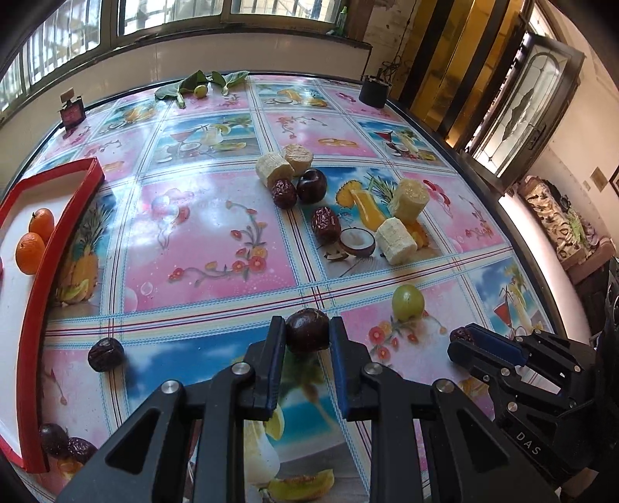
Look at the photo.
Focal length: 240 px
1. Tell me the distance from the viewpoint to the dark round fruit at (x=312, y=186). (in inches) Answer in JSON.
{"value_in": 7.0}
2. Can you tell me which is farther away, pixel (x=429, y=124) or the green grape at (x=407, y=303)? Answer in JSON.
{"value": "pixel (x=429, y=124)"}
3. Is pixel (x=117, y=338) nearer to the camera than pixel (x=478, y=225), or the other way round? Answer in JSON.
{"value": "pixel (x=117, y=338)"}
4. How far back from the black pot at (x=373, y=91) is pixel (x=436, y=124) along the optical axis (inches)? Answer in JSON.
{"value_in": 26.8}
